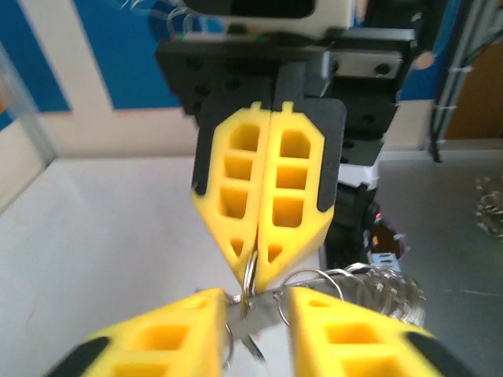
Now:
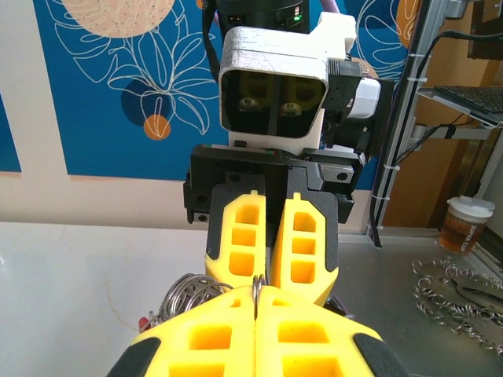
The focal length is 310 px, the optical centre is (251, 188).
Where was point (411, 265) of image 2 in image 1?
[475, 180]
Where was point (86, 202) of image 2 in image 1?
[135, 135]
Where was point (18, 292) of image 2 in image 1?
[91, 220]
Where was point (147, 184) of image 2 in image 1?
hidden
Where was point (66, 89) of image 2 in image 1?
[94, 19]
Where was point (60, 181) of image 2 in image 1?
[109, 116]
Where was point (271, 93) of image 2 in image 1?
moved
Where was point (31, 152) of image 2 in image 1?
[77, 91]
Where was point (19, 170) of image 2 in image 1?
[71, 110]
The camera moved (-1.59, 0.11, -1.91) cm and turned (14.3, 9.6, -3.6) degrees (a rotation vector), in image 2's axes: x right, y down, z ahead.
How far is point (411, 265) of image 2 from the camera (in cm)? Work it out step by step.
Match in image 1: (475, 180)
Lens distortion: small
With the camera's turn undone = (475, 180) rotated by (-14.3, -9.6, 3.6) degrees = (407, 267)
Shift in x = 407 − 411 = -4 px, too small to triangulate
Depth ≈ 72.9 cm
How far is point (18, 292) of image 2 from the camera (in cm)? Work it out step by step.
Match in image 1: (91, 220)
Lens distortion: small
With the camera's turn undone = (91, 220) rotated by (-14.3, -9.6, 3.6) degrees = (1, 297)
Shift in x = 1 − 18 = -17 px
Pixels from centre = 1 − 251 = -250 px
Depth = (focal length × move right − pixels from centre × move ahead) ÷ shift = (310 × (-1.59) − (-250) × (-1.91)) ÷ (-17) = (-492.9 − 477.5) ÷ (-17) = -970.4 ÷ (-17) = 57.1 cm
